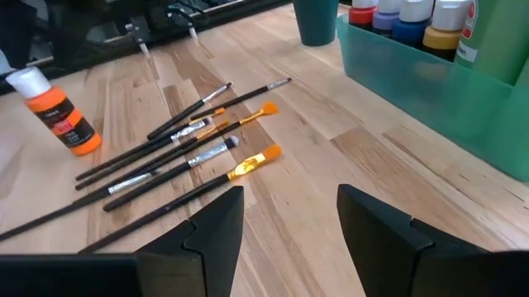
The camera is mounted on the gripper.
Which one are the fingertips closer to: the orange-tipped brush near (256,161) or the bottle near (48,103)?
The orange-tipped brush.
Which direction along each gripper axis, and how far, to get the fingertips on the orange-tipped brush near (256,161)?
2.3 cm to the left / 4.1 cm down / 12.9 cm forward.
